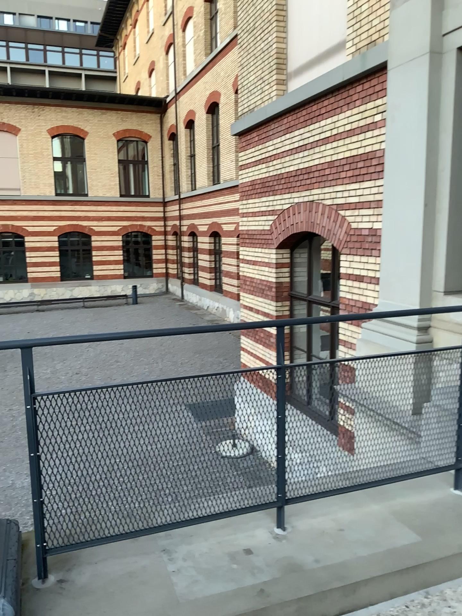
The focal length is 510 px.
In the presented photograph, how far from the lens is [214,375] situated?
223 centimetres

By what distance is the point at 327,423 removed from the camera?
8.11 ft

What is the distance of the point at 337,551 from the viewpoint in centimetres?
226

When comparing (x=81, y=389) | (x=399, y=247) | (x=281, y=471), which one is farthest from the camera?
(x=399, y=247)

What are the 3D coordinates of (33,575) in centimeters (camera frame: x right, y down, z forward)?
(-80, 112, 208)

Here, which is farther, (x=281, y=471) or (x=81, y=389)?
(x=281, y=471)

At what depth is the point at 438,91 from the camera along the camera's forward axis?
4180 millimetres

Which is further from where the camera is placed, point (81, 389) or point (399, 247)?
point (399, 247)

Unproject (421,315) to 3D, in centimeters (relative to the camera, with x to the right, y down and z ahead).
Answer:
(164, 12, 437)

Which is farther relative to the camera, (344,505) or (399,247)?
(399,247)

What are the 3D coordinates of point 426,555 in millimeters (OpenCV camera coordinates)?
(865, 1124, 2248)

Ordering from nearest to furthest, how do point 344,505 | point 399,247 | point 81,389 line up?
point 81,389 → point 344,505 → point 399,247

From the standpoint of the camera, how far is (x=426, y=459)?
2.73 m

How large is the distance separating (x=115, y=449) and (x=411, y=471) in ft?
5.25

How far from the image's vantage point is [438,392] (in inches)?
105

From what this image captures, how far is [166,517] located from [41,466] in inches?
23.5

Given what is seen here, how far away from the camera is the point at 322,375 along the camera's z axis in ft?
8.01

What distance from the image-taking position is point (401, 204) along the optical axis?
14.8 feet

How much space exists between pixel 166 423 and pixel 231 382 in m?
0.33

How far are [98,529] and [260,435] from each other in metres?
0.80

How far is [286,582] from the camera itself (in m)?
2.07

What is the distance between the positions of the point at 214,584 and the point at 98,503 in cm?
58

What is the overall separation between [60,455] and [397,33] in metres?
4.39
